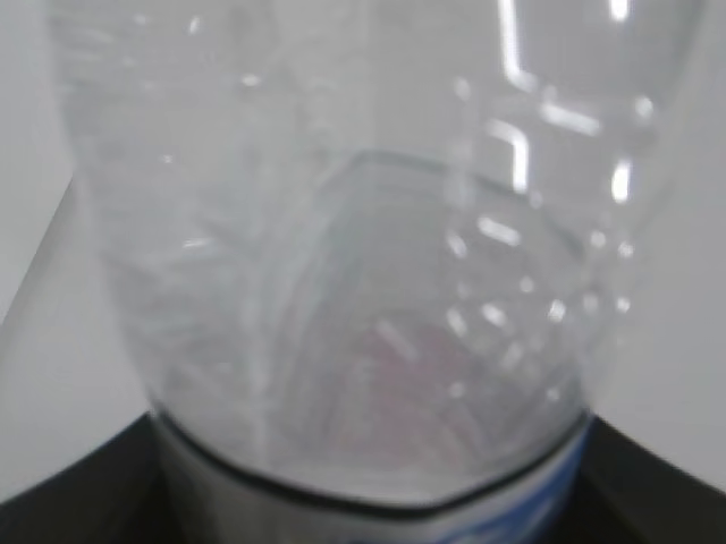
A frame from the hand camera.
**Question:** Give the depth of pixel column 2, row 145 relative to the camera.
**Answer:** Pixel column 2, row 145 sits about 0.203 metres away.

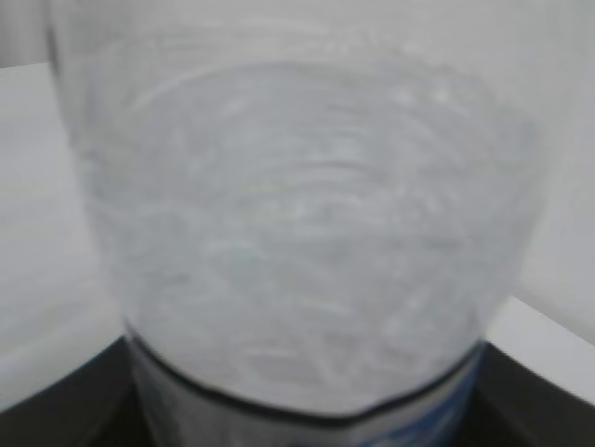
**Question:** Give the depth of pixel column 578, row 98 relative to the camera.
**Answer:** Pixel column 578, row 98 sits about 0.358 metres away.

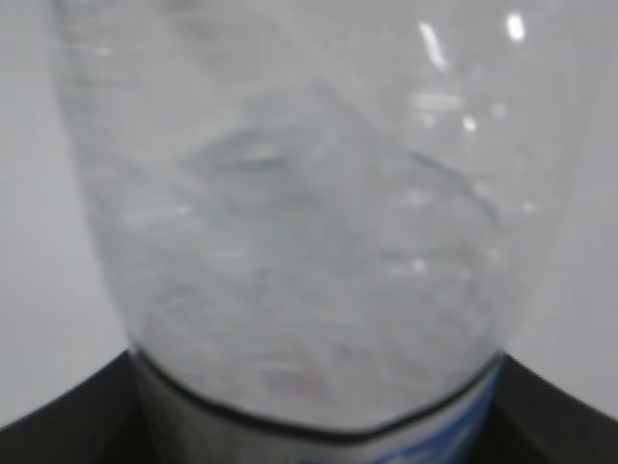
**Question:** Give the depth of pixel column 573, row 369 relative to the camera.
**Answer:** Pixel column 573, row 369 sits about 0.319 metres away.

